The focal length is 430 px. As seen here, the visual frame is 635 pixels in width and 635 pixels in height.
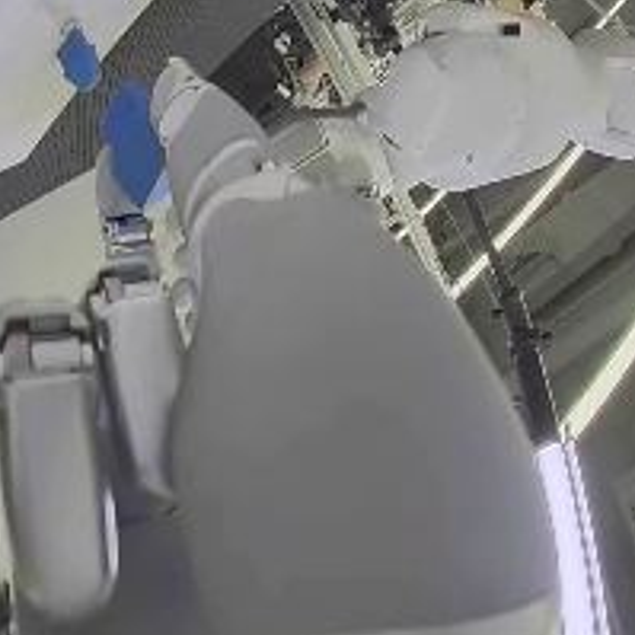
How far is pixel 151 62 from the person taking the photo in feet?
1.176

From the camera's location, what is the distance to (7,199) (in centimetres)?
34.7

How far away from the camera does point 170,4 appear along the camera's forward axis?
0.903 ft

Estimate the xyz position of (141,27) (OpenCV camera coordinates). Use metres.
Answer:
(-0.125, -0.171, 0.267)

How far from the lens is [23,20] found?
140 millimetres

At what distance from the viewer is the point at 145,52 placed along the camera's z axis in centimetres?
32.2

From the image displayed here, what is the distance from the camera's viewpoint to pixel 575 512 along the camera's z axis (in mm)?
596

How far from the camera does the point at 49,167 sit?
37.8cm

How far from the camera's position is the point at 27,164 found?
0.310 m

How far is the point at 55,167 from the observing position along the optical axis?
0.396m
